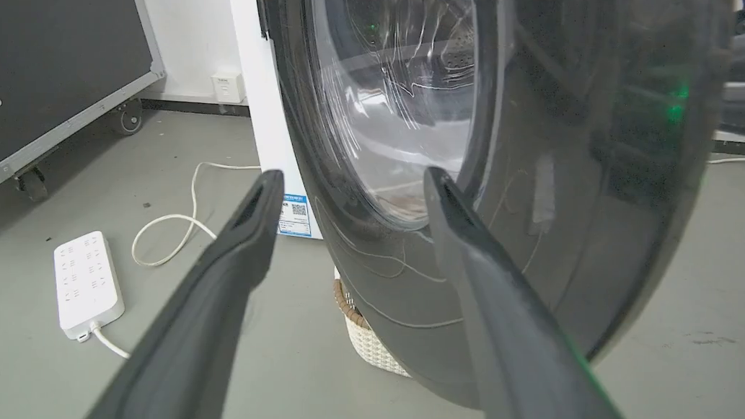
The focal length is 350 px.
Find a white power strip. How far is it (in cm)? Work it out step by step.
Pixel: (91, 306)
Edges: (56, 294), (116, 279)
Size in pixels = sqrt((116 - 56)**2 + (294 - 279)**2) = 62 px
True size ~ 10.4 cm
Depth = focal length * true size / size in pixels = 350 * 10.4 / 62 = 58.7 cm
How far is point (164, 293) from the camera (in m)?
0.66
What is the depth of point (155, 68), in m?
1.19
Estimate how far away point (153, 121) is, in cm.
125.6
